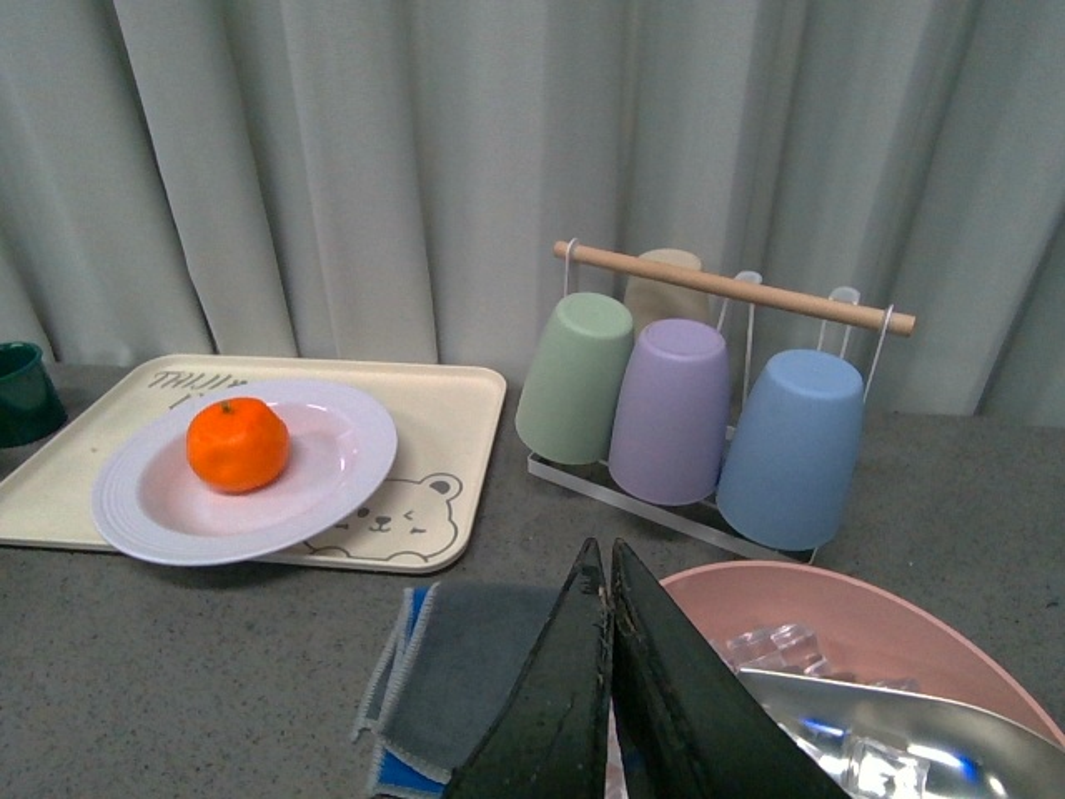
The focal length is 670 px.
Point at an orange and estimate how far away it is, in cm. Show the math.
Position in the image: (235, 440)
Endpoints: (237, 398), (237, 491)
Span in pixels = 491 - 398 = 93 px
True span: about 7.3 cm
Distance = focal length * true span / span in pixels = 670 * 7.3 / 93 = 52.6 cm
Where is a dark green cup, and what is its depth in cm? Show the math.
Position in the image: (30, 408)
Endpoints: (33, 343), (33, 441)
Span in pixels = 441 - 343 = 98 px
True span: about 9.0 cm
Distance = focal length * true span / span in pixels = 670 * 9.0 / 98 = 61.5 cm
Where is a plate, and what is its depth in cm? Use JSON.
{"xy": [157, 511], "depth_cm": 47.7}
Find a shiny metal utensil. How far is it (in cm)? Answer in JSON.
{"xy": [922, 748], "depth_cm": 26.6}
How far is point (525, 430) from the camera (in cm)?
48.4
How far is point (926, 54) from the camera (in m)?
0.48
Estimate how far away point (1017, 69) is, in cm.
50.0
